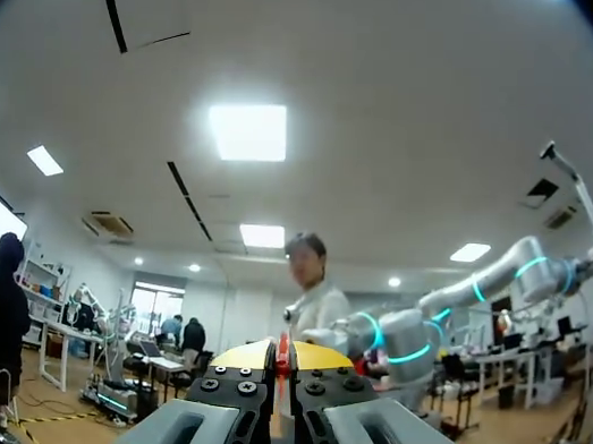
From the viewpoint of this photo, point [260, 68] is 1.4 m away.
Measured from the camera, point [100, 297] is 3.9 m away.
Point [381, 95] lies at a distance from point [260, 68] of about 0.9 m.
